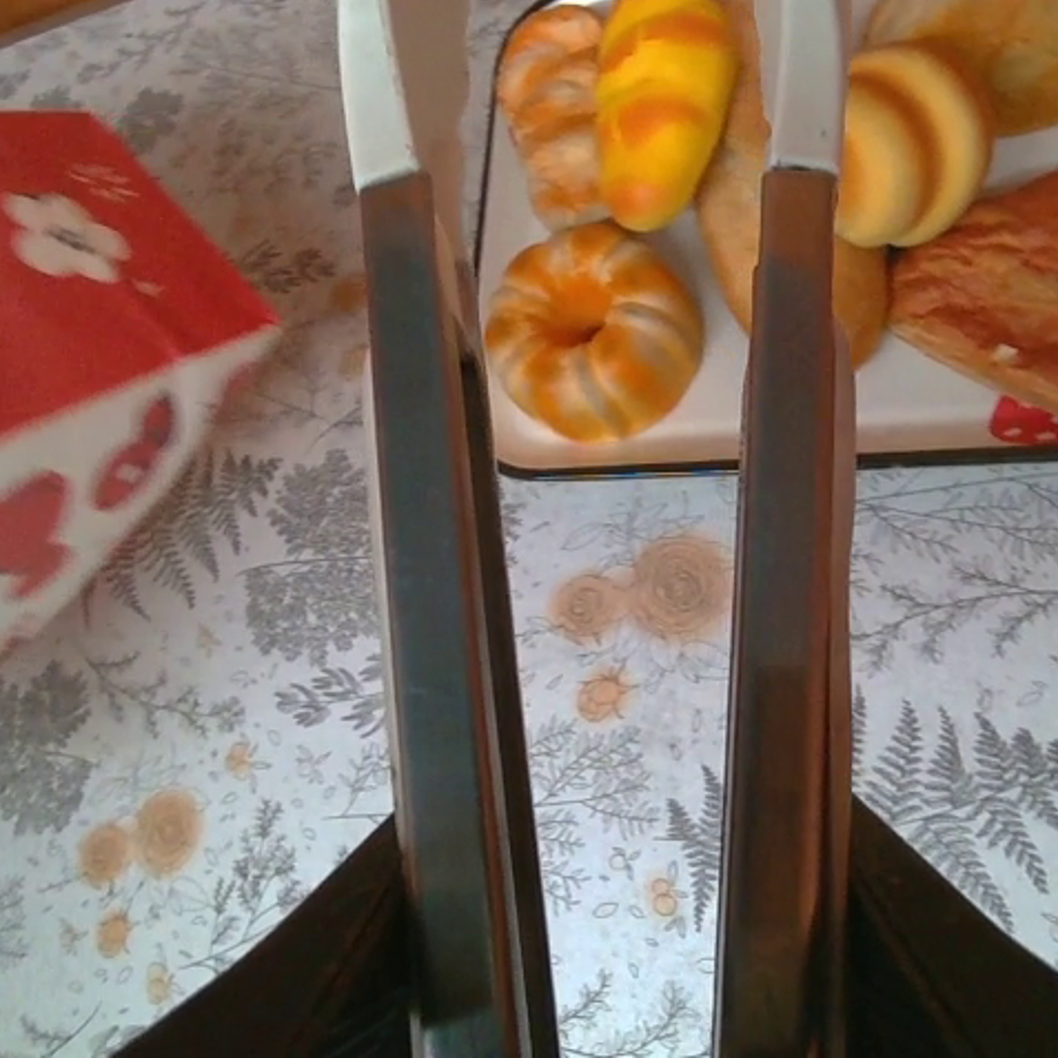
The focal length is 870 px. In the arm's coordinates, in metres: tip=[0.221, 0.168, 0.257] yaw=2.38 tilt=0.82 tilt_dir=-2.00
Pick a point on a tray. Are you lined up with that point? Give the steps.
Tray: pixel (926, 413)
Going straight down, the gripper lands at: (624, 822)
Error right in the picture ≈ 0.044 m
Error up in the picture ≈ 0.145 m
Picture right, in the arm's axes = (cos(yaw), sin(yaw)) = (cos(2.38), sin(2.38)) = (-0.724, 0.690)
Picture up, in the arm's axes = (-sin(yaw), cos(yaw)) = (-0.690, -0.724)
Move = error right × picture right + error up × picture up = 0.044 × (-0.724, 0.690) + 0.145 × (-0.690, -0.724) = (-0.132, -0.075) m
Goal = tip + move = (0.221, 0.168) + (-0.132, -0.075) = (0.089, 0.093) m
Distance to move = √((-0.132)² + (-0.075)²) = 0.152 m
Lined up (within 0.02 m)? 0.152 ≥ 0.02, so no
